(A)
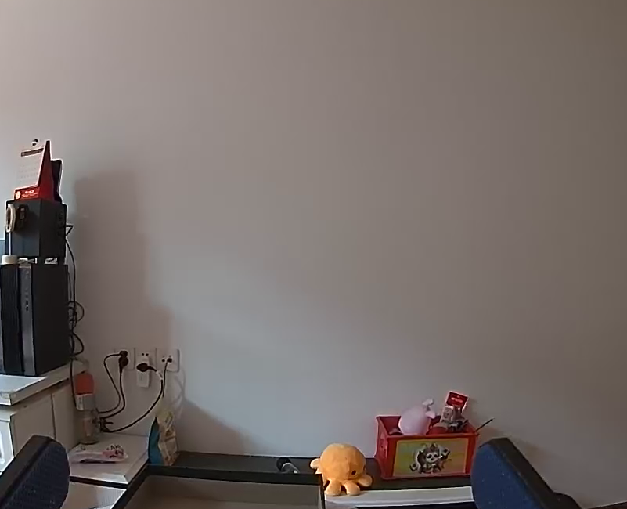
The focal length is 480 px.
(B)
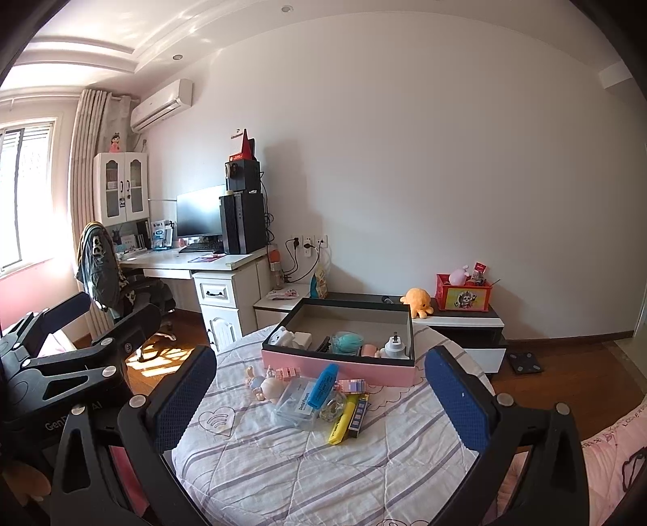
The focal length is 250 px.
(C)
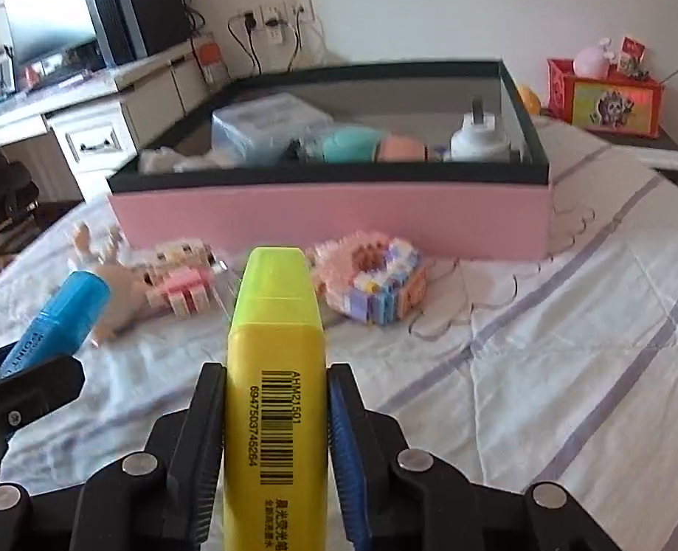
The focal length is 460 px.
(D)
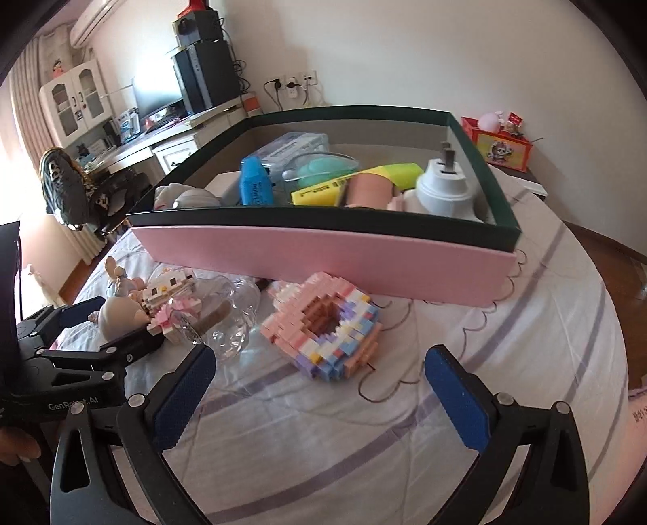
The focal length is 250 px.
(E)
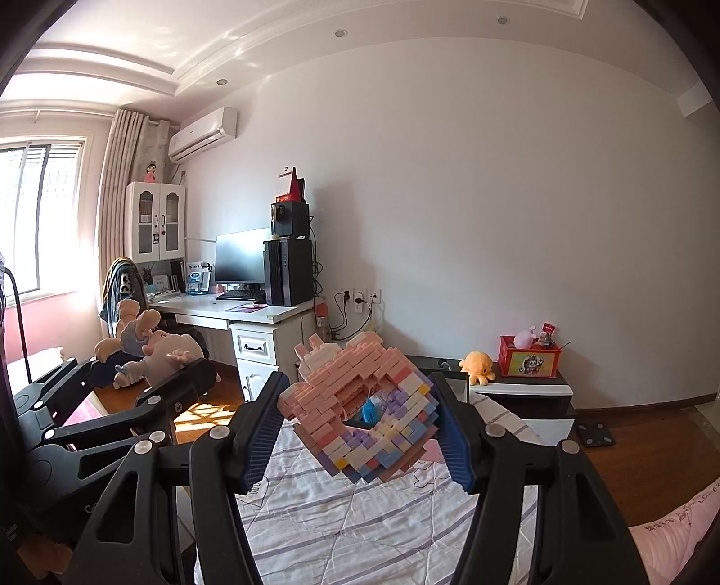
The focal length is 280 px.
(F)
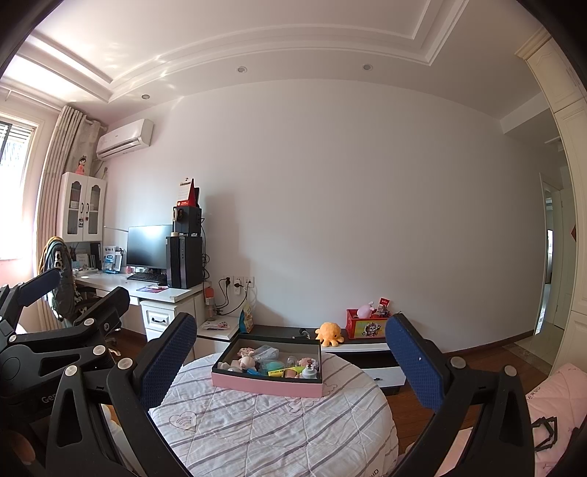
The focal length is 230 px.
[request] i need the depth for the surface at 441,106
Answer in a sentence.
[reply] The distance from the camera to the surface at 441,106 is 1.52 metres.
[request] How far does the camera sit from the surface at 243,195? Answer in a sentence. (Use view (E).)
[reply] The image puts the surface at 243,195 at a depth of 1.87 metres.
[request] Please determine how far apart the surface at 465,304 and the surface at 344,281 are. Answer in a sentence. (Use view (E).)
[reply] Between the surface at 465,304 and the surface at 344,281, the distance is 0.74 metres.
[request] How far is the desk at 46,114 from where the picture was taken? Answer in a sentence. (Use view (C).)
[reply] The camera's distance to the desk at 46,114 comes out to 1.06 metres.
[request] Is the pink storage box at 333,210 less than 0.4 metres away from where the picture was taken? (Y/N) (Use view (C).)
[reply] Y
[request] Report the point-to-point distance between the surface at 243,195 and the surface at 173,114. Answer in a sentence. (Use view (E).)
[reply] Between the surface at 243,195 and the surface at 173,114, the distance is 1.48 metres.
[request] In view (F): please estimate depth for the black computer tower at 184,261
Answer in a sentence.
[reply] The camera's distance to the black computer tower at 184,261 comes out to 1.43 metres.
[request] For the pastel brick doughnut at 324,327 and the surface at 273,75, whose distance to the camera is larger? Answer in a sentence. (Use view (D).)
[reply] Seen from the camera, of the pastel brick doughnut at 324,327 and the surface at 273,75 the further one is the surface at 273,75.
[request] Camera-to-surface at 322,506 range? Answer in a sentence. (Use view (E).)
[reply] The range from the camera to the surface at 322,506 is 0.29 metres.
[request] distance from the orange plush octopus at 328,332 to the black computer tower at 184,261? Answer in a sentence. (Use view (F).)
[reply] The 3D distance between the orange plush octopus at 328,332 and the black computer tower at 184,261 comes to 1.08 metres.
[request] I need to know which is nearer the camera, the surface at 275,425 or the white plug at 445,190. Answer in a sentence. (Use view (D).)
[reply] The surface at 275,425 and the white plug at 445,190 differ in depth, and the closer of them is the surface at 275,425.
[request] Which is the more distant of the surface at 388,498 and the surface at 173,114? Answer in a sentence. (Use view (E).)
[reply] Given the surface at 388,498 and the surface at 173,114, the farther one from the lens is the surface at 173,114.
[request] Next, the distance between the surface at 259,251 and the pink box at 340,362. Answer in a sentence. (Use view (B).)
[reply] The segment joining the surface at 259,251 and the pink box at 340,362 has a length of 1.24 metres.
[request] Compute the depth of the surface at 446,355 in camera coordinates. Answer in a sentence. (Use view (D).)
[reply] The camera is separated from the surface at 446,355 by 0.09 metres.
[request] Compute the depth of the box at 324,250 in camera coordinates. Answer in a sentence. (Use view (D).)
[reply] The distance between the lens and the box at 324,250 is 0.13 metres.
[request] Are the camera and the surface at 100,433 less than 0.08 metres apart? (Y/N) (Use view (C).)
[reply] N
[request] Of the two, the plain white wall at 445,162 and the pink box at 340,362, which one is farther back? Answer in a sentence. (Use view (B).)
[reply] Of the plain white wall at 445,162 and the pink box at 340,362, the one with the larger depth is the plain white wall.
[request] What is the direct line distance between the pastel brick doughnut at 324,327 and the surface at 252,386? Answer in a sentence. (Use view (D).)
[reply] The 3D distance between the pastel brick doughnut at 324,327 and the surface at 252,386 comes to 0.05 metres.
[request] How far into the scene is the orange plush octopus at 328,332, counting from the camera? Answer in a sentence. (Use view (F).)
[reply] The estimated depth of the orange plush octopus at 328,332 from the camera is 1.39 metres.
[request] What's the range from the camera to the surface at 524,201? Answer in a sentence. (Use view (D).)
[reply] Looking through the camera, the surface at 524,201 is about 0.18 metres away.
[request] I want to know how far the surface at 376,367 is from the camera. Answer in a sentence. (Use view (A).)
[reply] Relative to the camera, the surface at 376,367 sits at a depth of 1.69 metres.
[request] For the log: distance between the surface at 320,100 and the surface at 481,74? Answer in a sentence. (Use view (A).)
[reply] Taking depth into account, the surface at 320,100 and the surface at 481,74 are 0.68 metres apart.
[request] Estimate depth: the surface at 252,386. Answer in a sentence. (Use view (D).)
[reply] The camera sees the surface at 252,386 at a depth of 0.12 metres.
